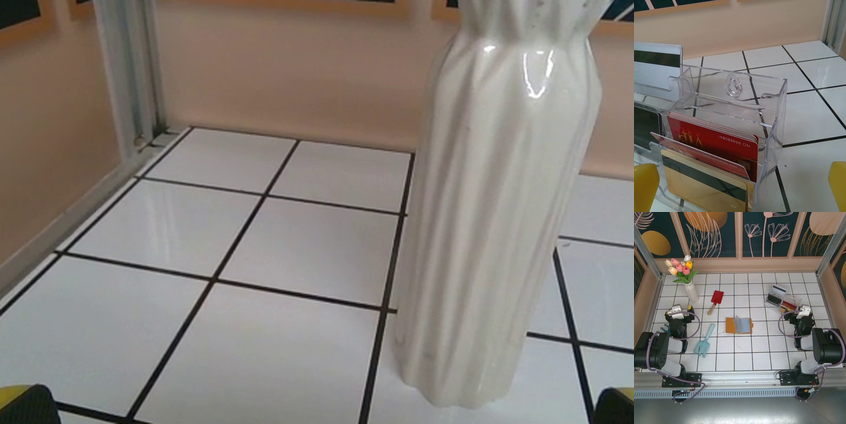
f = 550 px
<question>teleop check: sideways distance from claw to the white vase located at (502, 153) (cm)? Reply in plain English.</question>
<answer>For the white vase located at (502, 153): 5.9 centimetres to the right.</answer>
<question>Please report the up or down distance, in the wrist camera image, between the gripper's pointing line and the white vase located at (502, 153). (in cm) Reply in plain English.</question>
<answer>A correction of 0.9 centimetres up.</answer>
<question>How far ahead of the fingertips is the white vase located at (502, 153), measured along the gripper's pointing direction (cm)? Reply in plain English.</question>
<answer>About 10.2 centimetres along the axis.</answer>
